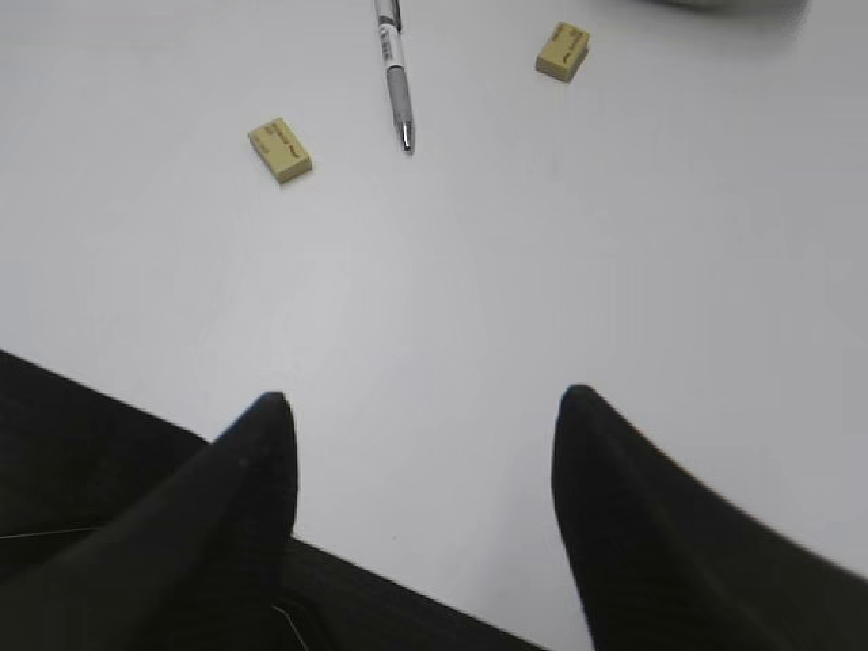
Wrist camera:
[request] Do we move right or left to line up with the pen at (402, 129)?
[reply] left
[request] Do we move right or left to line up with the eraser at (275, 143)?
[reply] left
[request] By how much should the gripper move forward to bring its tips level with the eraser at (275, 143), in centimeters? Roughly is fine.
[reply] about 27 centimeters
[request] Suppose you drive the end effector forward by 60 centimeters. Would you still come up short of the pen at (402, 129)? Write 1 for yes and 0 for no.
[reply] 0
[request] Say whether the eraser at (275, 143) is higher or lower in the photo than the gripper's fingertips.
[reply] higher
